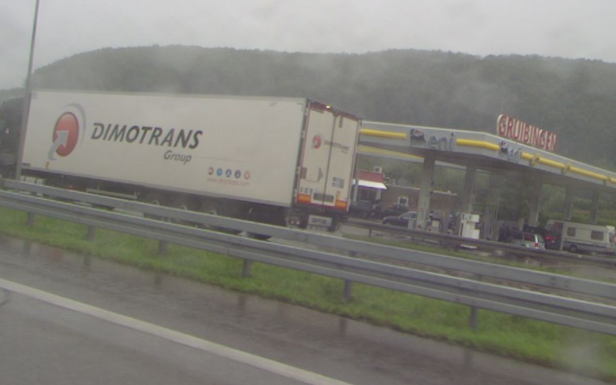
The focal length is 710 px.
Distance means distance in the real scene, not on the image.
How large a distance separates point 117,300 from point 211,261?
5.67m

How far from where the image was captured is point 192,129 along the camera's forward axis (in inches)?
884

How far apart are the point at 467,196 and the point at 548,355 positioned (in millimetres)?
36424

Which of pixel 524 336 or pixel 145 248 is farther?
pixel 145 248

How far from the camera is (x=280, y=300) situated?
9936mm

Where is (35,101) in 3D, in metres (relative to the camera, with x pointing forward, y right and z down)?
(28.17, -10.01, -3.26)

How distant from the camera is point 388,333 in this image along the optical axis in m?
8.64

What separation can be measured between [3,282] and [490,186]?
4231cm

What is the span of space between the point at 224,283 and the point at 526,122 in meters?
31.6

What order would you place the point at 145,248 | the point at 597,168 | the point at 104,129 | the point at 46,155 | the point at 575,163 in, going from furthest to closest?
the point at 597,168 > the point at 575,163 > the point at 46,155 > the point at 104,129 > the point at 145,248

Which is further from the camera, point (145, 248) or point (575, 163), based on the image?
point (575, 163)

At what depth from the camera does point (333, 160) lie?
20.6 m

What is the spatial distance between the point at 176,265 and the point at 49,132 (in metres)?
17.7

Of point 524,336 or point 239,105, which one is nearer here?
point 524,336

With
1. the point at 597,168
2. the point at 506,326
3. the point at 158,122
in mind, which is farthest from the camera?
the point at 597,168

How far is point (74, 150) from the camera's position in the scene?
26203 millimetres

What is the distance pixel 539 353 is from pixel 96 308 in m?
4.84

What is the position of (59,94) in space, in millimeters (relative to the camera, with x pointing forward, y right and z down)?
(27265, -8878, -3400)

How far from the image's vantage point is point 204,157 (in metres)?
22.0

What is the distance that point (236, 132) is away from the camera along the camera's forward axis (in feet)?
69.7

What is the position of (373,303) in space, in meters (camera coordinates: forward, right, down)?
(10.04, 0.95, 1.53)

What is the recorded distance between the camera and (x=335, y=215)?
2097 centimetres

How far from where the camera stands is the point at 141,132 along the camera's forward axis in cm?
2395
